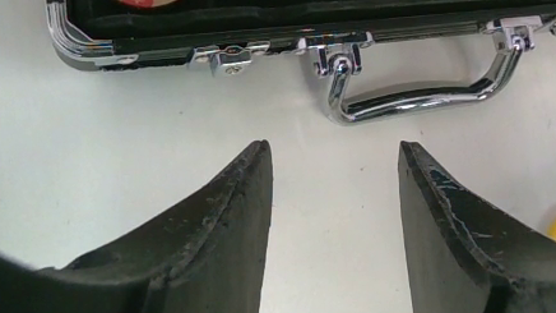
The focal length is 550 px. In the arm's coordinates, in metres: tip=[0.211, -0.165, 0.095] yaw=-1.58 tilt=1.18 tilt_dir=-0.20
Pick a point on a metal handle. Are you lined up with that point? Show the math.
Metal handle: pixel (339, 61)
Going straight down, the gripper lands at: (246, 182)
Error right in the picture ≈ 0.027 m
Error up in the picture ≈ 0.046 m
Picture right, in the arm's axes = (cos(yaw), sin(yaw)) = (cos(-1.58), sin(-1.58)) = (-0.009, -1.000)
Picture up, in the arm's axes = (-sin(yaw), cos(yaw)) = (1.000, -0.009)
Move = error right · picture right + error up · picture up = 0.027 · (-0.009, -1.000) + 0.046 · (1.000, -0.009) = (0.046, -0.027) m
Target = tip + move = (0.211, -0.165) + (0.046, -0.027) = (0.257, -0.192) m
Length of the move = √(0.046² + (-0.027)²) = 0.053 m
Lined up (within 0.02 m)? 0.053 ≥ 0.02, so no
